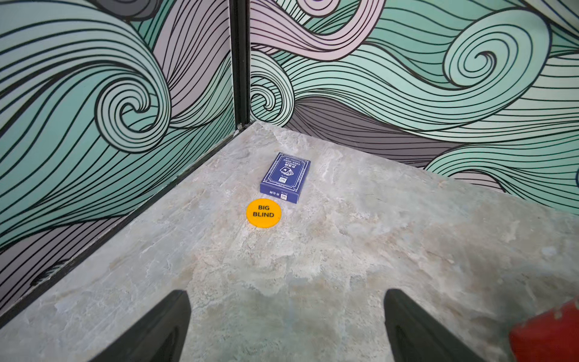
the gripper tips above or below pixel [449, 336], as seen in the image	above
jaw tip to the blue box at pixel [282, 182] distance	21 centimetres
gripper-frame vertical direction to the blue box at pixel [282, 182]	down
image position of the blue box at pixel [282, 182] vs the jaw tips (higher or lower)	higher
